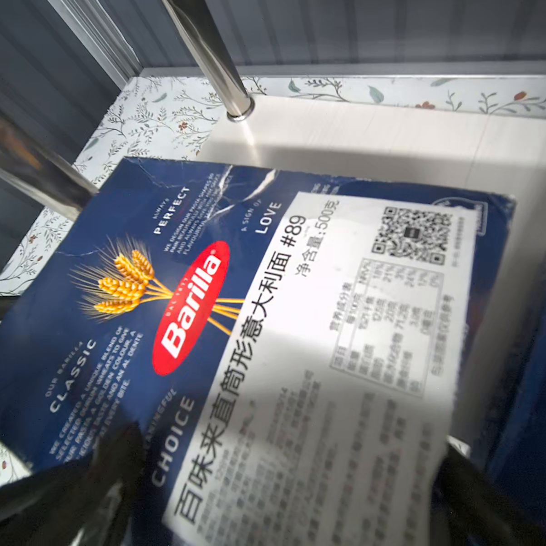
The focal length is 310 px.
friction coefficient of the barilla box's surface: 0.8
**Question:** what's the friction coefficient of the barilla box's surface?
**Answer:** it's 0.8

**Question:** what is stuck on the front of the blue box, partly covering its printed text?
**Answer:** a white label with chinese text

**Question:** I want to touch the wide Barilla box @ <185, 307>. How should I move, in my own frame, in inches?
**Answer:** left: 1.2 in, then up: 0.9 in, then forward: 1.3 in

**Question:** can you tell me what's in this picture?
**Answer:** a dark blue barilla pasta box with a white chinese label sits on a light surface near shiny metal posts, with floral-patterned trim and a dark grey ridged wall behind it.

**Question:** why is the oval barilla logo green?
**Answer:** the oval barilla logo is actually red, not green.

